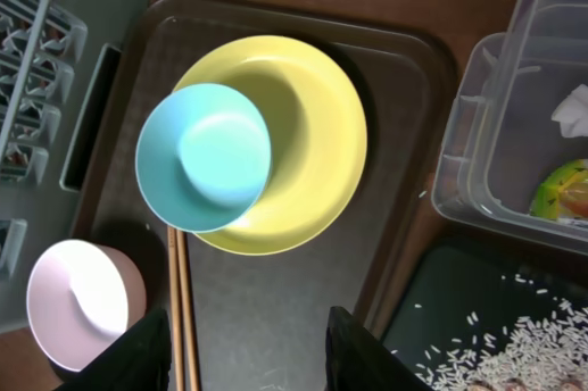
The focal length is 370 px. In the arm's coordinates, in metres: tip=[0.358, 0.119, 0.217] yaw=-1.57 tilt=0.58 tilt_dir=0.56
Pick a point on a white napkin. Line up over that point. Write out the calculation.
White napkin: at (582, 111)
Going straight down, the gripper lands at: (333, 259)
Offset right in the image ≈ 0.157 m
Offset up in the image ≈ 0.100 m
Image right, in the arm's axes = (cos(yaw), sin(yaw)) = (cos(-1.57), sin(-1.57)) = (0.001, -1.000)
Image up, in the arm's axes = (-sin(yaw), cos(yaw)) = (1.000, 0.001)
Move = offset right · image right + offset up · image up = 0.157 · (0.001, -1.000) + 0.100 · (1.000, 0.001) = (0.100, -0.157) m
New position = tip + move = (0.358, 0.119) + (0.100, -0.157) = (0.458, -0.038) m
Length of the move = √(0.100² + (-0.157)²) = 0.186 m
Lined up already (within 0.02 m)? 0.186 ≥ 0.02, so no
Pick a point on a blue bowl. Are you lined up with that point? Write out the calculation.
Blue bowl: at (204, 158)
Going straight down, the gripper lands at: (333, 259)
Offset right in the image ≈ -0.115 m
Offset up in the image ≈ 0.088 m
Image right, in the arm's axes = (cos(yaw), sin(yaw)) = (cos(-1.57), sin(-1.57)) = (0.001, -1.000)
Image up, in the arm's axes = (-sin(yaw), cos(yaw)) = (1.000, 0.001)
Move = offset right · image right + offset up · image up = -0.115 · (0.001, -1.000) + 0.088 · (1.000, 0.001) = (0.088, 0.115) m
New position = tip + move = (0.358, 0.119) + (0.088, 0.115) = (0.446, 0.234) m
Length of the move = √(0.088² + 0.115²) = 0.145 m
Lined up (within 0.02 m)? 0.145 ≥ 0.02, so no
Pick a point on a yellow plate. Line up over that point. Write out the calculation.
Yellow plate: at (315, 135)
Going straight down, the gripper lands at: (333, 259)
Offset right in the image ≈ -0.013 m
Offset up in the image ≈ 0.102 m
Image right, in the arm's axes = (cos(yaw), sin(yaw)) = (cos(-1.57), sin(-1.57)) = (0.001, -1.000)
Image up, in the arm's axes = (-sin(yaw), cos(yaw)) = (1.000, 0.001)
Move = offset right · image right + offset up · image up = -0.013 · (0.001, -1.000) + 0.102 · (1.000, 0.001) = (0.102, 0.013) m
New position = tip + move = (0.358, 0.119) + (0.102, 0.013) = (0.460, 0.132) m
Length of the move = √(0.102² + 0.013²) = 0.103 m
Lined up already (within 0.02 m)? 0.103 ≥ 0.02, so no
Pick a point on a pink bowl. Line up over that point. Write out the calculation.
Pink bowl: at (87, 301)
Going straight down, the gripper lands at: (333, 259)
Offset right in the image ≈ -0.247 m
Offset up in the image ≈ -0.053 m
Image right, in the arm's axes = (cos(yaw), sin(yaw)) = (cos(-1.57), sin(-1.57)) = (0.001, -1.000)
Image up, in the arm's axes = (-sin(yaw), cos(yaw)) = (1.000, 0.001)
Move = offset right · image right + offset up · image up = -0.247 · (0.001, -1.000) + (-0.053) · (1.000, 0.001) = (-0.053, 0.247) m
New position = tip + move = (0.358, 0.119) + (-0.053, 0.247) = (0.305, 0.366) m
Length of the move = √((-0.053)² + 0.247²) = 0.253 m
Lined up already (within 0.02 m)? 0.253 ≥ 0.02, so no
